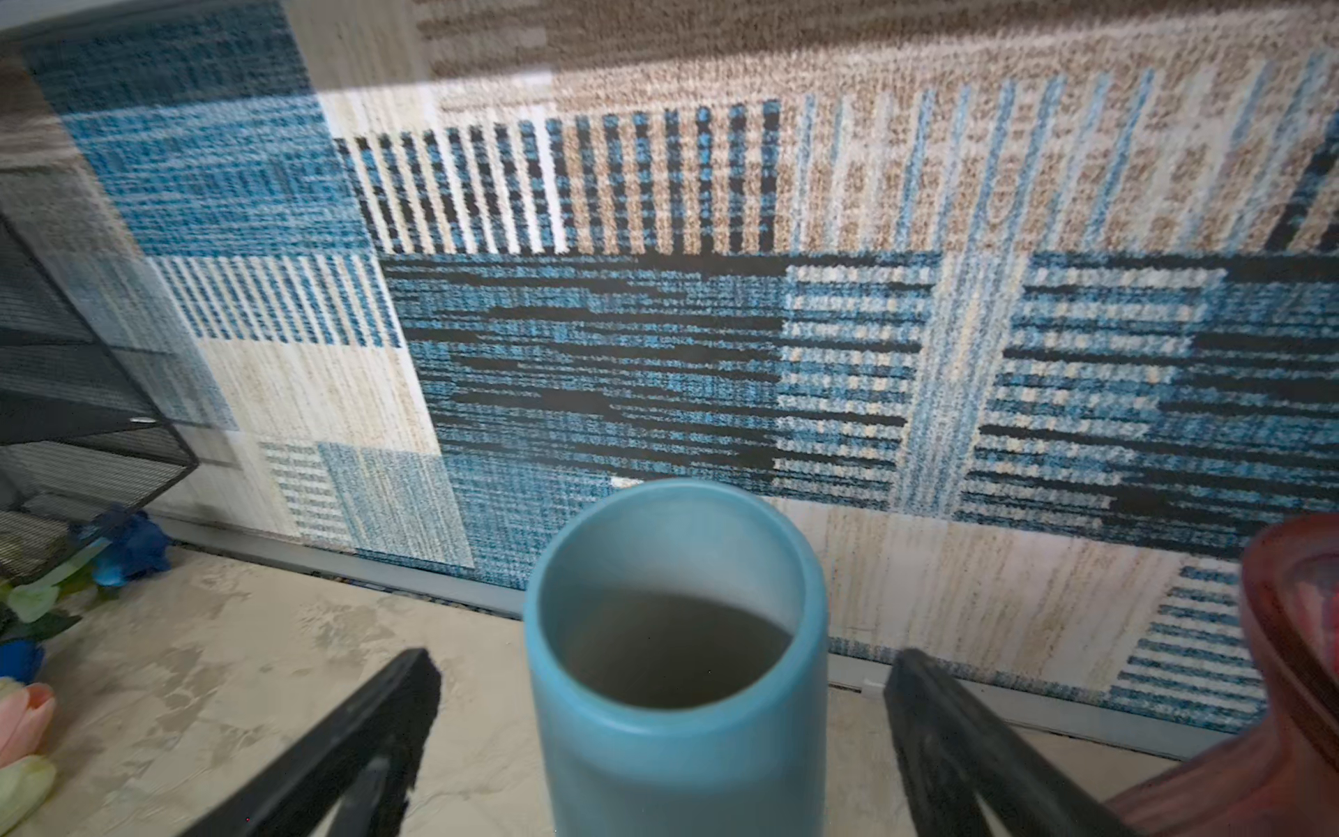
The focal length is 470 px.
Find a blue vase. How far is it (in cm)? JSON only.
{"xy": [708, 754], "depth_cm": 8.7}
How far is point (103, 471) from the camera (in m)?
0.43
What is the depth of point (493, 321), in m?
0.30
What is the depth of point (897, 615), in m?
0.32
